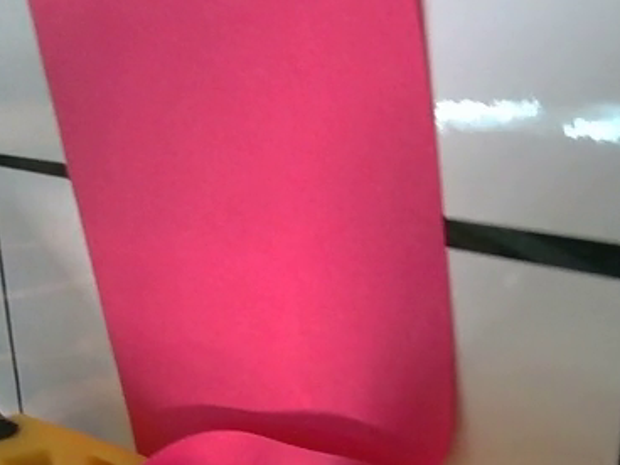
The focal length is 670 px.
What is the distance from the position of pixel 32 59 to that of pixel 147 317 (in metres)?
0.077

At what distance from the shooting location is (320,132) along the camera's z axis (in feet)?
0.327

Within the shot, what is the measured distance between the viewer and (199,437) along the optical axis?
0.423 feet

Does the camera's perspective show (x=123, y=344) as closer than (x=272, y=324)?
No

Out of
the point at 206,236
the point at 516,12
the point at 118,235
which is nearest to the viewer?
the point at 516,12

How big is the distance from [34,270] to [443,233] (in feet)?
0.481

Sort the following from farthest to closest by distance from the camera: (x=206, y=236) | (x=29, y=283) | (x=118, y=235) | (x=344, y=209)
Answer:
(x=29, y=283) → (x=118, y=235) → (x=206, y=236) → (x=344, y=209)

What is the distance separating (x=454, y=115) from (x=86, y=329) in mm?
126

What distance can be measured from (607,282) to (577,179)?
12 mm

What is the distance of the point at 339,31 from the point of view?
0.308 feet

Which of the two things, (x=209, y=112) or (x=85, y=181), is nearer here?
(x=209, y=112)

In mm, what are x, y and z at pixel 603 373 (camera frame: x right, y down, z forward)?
(33, 16, 74)

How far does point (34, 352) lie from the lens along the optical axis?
20.6cm

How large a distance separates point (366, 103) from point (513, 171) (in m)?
0.023

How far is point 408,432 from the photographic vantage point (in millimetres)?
96

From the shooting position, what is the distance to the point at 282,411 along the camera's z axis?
117 mm

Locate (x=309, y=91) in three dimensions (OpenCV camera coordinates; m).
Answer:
(0.000, -0.021, 0.100)

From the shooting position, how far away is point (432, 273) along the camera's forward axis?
8.9 cm

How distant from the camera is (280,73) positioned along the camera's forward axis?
10.4 cm

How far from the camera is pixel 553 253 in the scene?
7.7cm

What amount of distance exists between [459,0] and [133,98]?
0.250ft

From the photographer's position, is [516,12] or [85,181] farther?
[85,181]

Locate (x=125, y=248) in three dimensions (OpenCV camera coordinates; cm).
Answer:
(-4.2, 0.4, 14.8)
